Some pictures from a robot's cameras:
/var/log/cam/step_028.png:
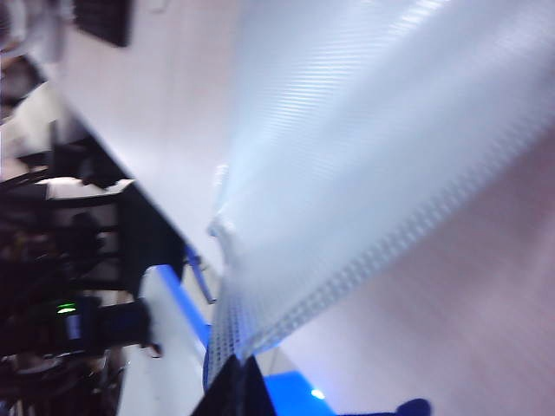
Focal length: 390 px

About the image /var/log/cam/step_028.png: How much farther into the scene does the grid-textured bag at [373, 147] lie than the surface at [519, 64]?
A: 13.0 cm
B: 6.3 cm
B
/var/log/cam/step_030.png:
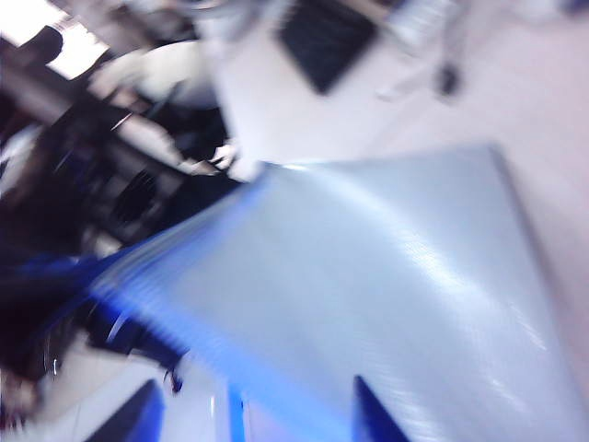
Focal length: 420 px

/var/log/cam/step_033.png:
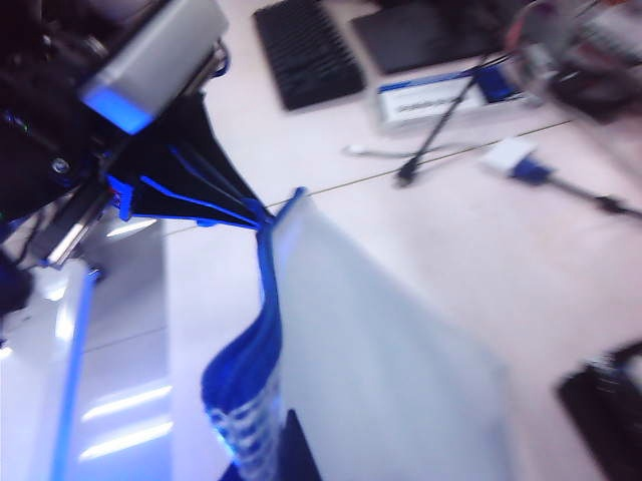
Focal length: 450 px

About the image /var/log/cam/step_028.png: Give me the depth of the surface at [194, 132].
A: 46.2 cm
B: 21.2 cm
A
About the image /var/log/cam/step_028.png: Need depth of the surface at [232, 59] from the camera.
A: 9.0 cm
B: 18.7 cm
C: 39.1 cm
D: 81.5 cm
C
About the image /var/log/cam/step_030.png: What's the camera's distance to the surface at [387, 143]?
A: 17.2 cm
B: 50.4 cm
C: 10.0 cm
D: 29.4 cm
B
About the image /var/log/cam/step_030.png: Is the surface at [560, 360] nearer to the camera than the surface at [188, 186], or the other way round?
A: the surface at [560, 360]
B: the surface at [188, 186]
A
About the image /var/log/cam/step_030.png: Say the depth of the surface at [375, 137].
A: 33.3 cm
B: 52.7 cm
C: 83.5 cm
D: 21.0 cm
B
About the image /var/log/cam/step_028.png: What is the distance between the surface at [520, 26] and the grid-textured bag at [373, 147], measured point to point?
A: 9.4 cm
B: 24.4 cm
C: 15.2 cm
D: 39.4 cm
A
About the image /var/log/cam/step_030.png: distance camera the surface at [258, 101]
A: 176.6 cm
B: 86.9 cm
B
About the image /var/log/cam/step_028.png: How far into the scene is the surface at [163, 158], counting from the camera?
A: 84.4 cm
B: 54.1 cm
B
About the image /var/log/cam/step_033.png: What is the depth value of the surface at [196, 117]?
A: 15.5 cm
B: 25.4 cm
B
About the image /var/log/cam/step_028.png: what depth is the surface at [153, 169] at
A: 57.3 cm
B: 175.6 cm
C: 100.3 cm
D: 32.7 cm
A
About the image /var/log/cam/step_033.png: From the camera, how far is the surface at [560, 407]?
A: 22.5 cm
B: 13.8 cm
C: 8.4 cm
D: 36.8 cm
D
